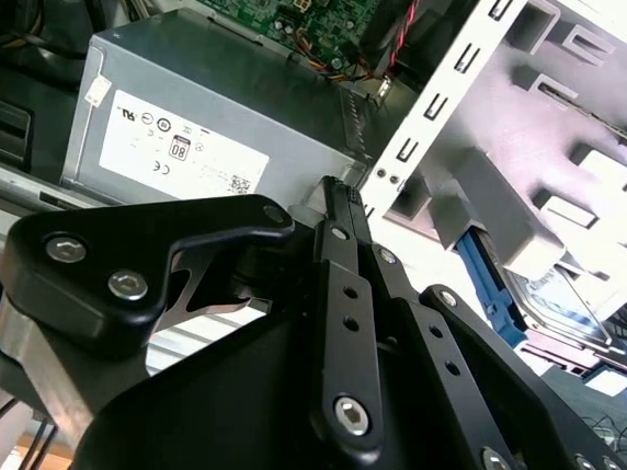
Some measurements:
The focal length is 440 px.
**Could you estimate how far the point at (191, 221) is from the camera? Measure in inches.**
It's roughly 3.8 inches from the lens.

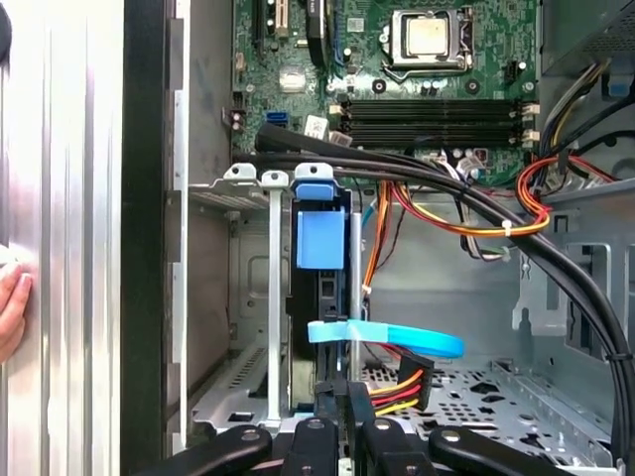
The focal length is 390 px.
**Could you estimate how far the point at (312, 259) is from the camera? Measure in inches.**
It's roughly 7.0 inches from the lens.

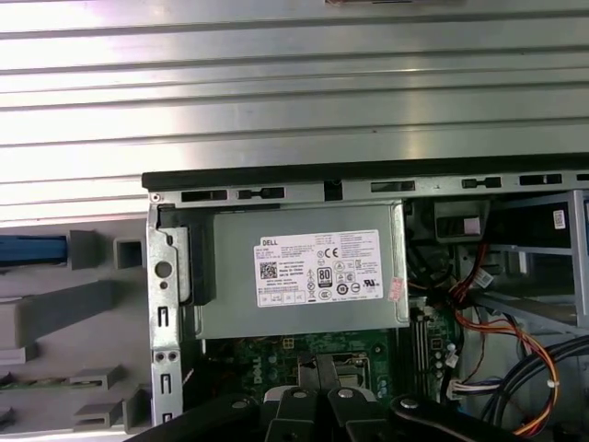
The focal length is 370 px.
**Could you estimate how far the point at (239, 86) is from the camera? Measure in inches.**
It's roughly 15.2 inches from the lens.

